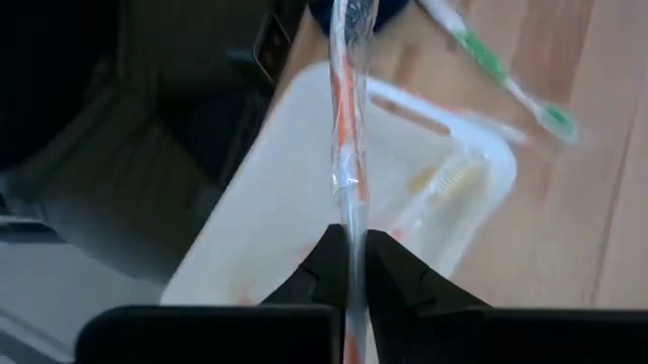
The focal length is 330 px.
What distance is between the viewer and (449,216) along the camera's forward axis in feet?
0.810

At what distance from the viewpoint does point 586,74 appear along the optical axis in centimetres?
25.0

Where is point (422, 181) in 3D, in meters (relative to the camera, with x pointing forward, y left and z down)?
(0.256, -0.077, -0.001)

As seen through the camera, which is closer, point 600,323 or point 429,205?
point 600,323

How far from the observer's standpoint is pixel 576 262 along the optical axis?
22.6 centimetres

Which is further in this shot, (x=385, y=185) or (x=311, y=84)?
(x=385, y=185)

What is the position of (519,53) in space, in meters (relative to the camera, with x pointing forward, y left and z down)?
(0.263, -0.158, -0.105)

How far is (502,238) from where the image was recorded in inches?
9.37

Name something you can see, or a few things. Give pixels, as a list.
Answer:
- orange toothbrush (347, 111)

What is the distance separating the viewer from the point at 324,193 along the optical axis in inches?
10.36

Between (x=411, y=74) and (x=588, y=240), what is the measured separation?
7.05 inches

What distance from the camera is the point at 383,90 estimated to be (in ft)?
0.910

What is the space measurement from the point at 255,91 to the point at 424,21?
0.160 metres

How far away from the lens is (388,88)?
0.908ft

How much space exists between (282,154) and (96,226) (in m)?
0.435

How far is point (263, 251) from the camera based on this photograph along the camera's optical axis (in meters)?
0.259

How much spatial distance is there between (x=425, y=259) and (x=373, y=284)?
174mm

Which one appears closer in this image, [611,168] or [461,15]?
[611,168]
